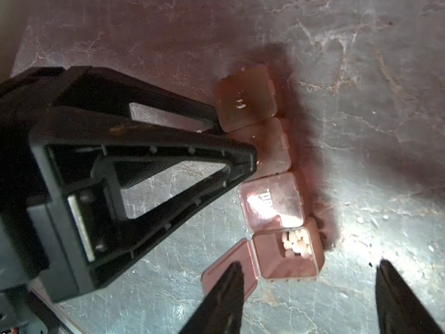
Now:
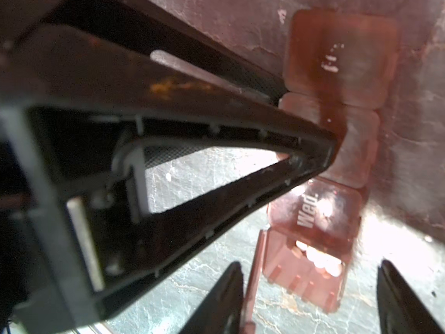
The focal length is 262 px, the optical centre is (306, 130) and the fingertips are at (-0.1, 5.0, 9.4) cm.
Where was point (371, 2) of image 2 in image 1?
[300, 58]
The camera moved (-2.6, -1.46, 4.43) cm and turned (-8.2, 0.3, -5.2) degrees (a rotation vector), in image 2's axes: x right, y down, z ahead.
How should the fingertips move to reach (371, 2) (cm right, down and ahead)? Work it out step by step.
In image 1: (300, 58)
Lens distortion: small
With the camera's turn undone = (300, 58) rotated by (8.2, -0.3, 5.2) degrees = (307, 15)
Disparity in x = 307 − 371 = -64 px
Pixels from centre = 307 − 306 = 1 px
Depth = (focal length × move right − pixels from centre × move ahead) ÷ disparity = (262 × (-2.6) − 1 × 4.43) ÷ (-64) = (-681.2 − 4.43) ÷ (-64) = -685.63 ÷ (-64) = 10.7 cm
Right of the camera ≈ 2.7 cm
Down from the camera ≈ -4.9 cm
Offset = (right, down, depth) − fingertips = (2.7, -4.9, 10.7) − (-0.1, 5.0, 9.4) = (2.8, -9.9, 1.3) cm
Between the fingers? no
